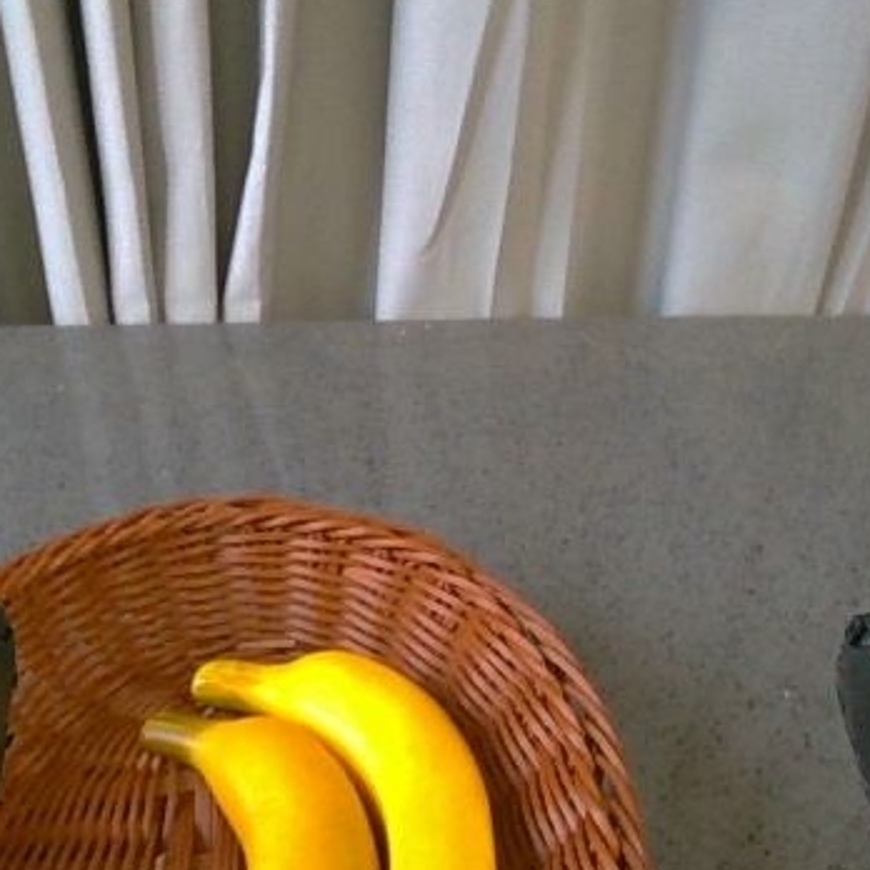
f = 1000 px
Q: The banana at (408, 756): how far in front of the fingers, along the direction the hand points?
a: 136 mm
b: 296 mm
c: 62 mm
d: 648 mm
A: a: 136 mm
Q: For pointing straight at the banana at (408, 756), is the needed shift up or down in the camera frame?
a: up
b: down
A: b: down
